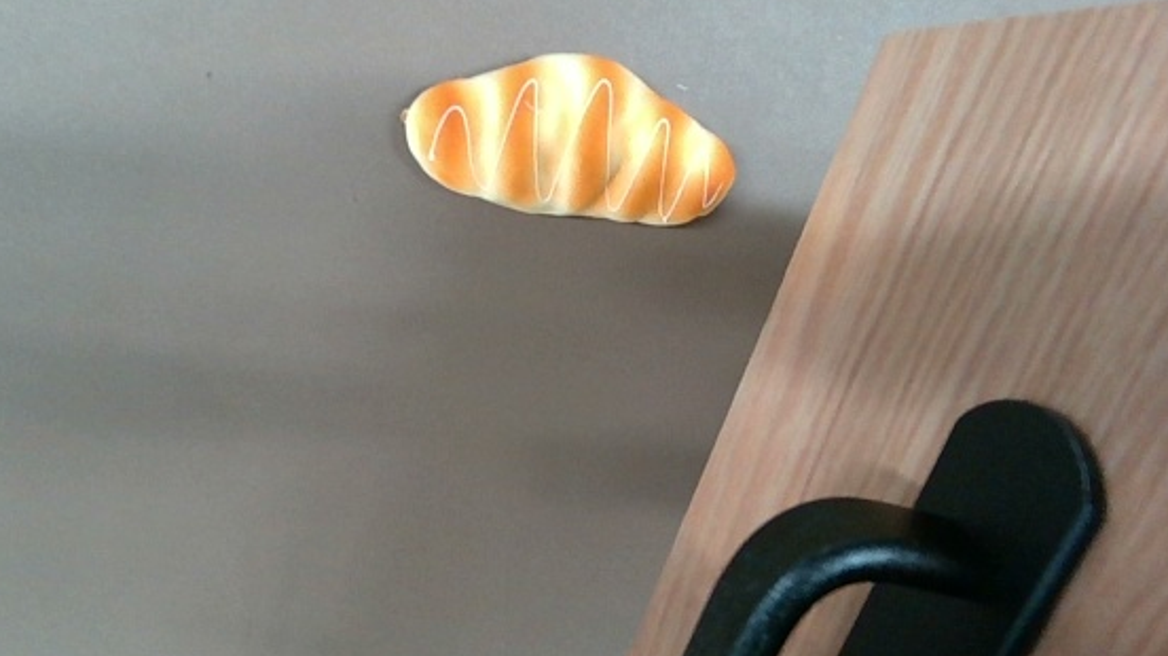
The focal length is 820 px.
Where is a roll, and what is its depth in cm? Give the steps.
Pixel: (572, 138)
Edge pixels: (403, 118), (731, 150)
Size in the image = √((731 − 403)² + (150 − 118)²) = 330 px
Physical size ≈ 13.3 cm
Distance = focal length × physical size ÷ size in the image = 820 × 13.3 ÷ 330 = 33.0 cm
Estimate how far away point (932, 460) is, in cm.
14.0
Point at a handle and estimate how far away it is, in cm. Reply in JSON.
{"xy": [881, 654], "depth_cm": 13.7}
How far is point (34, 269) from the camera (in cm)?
35.0
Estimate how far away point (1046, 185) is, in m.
0.13
